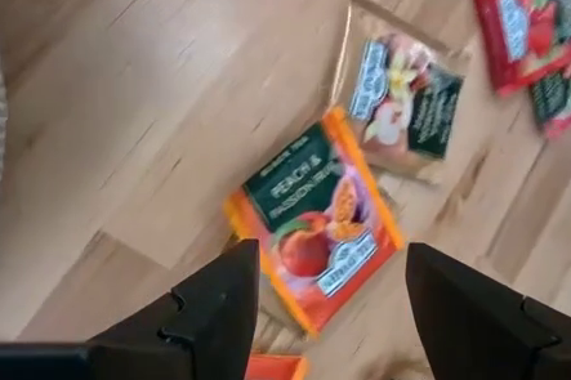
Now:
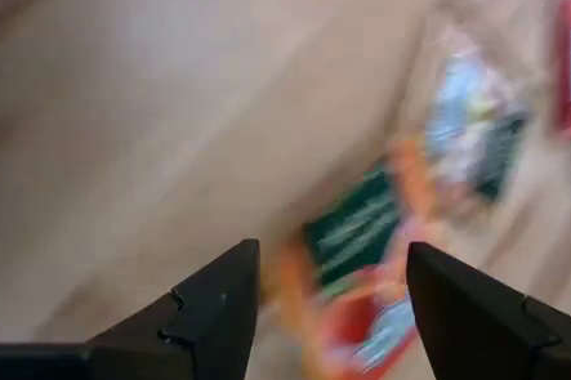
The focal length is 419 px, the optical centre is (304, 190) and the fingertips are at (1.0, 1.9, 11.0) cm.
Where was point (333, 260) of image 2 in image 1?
[281, 207]
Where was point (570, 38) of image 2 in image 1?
[493, 8]
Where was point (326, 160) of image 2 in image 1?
[272, 131]
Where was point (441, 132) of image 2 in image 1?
[370, 100]
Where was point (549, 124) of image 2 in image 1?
[485, 84]
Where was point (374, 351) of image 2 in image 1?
[334, 278]
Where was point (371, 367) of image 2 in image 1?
[334, 292]
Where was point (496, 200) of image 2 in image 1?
[440, 154]
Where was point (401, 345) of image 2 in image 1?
[360, 276]
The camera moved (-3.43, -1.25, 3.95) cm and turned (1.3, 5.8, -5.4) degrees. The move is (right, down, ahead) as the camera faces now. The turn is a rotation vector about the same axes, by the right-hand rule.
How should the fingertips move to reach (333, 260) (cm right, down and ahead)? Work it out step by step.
Same point in image 1: (281, 207)
Lens distortion: small
With the camera's turn undone = (281, 207) rotated by (-1.3, -5.8, 5.4) degrees = (236, 212)
Disparity in x = 236 - 333 = -97 px
Pixels from centre = 236 - 304 = -68 px
Depth = (focal length * move right - pixels from centre * move ahead) / disparity = (419 * (-3.43) - (-68) * 3.95) / (-97) = (-1437.17 - (-268.6)) / (-97) = -1168.57 / (-97) = 12.0 cm
Right of the camera = (x - centre x) * depth / focal length = (333 - 304) * 12.0 / 419 = 0.8 cm
Down from the camera = (y - centre y) * depth / focal length = (260 - 190) * 12.0 / 419 = 2.0 cm
Offset = (right, down, depth) - fingertips = (0.8, 2.0, 12.0) - (1.0, 1.9, 11.0) = (-0.2, 0.1, 1.0) cm
Between the fingers? maybe
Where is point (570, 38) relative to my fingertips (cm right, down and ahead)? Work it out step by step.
Same point in image 1: (493, 8)
Lens distortion: small
With the camera's turn undone = (493, 8) rotated by (-1.3, -5.8, 5.4) degrees = (457, 42)
Disparity in x = 457 - 570 = -113 px
Pixels from centre = 457 - 304 = 153 px
Depth = (focal length * move right - pixels from centre * move ahead) / disparity = (419 * (-3.43) - 153 * 3.95) / (-113) = (-1437.17 - 604.35) / (-113) = -2041.52 / (-113) = 18.1 cm
Right of the camera ~ 11.7 cm
Down from the camera ~ -6.7 cm
Offset = (right, down, depth) - fingertips = (11.7, -6.7, 18.1) - (1.0, 1.9, 11.0) = (10.7, -8.6, 7.1) cm
Between the fingers? no
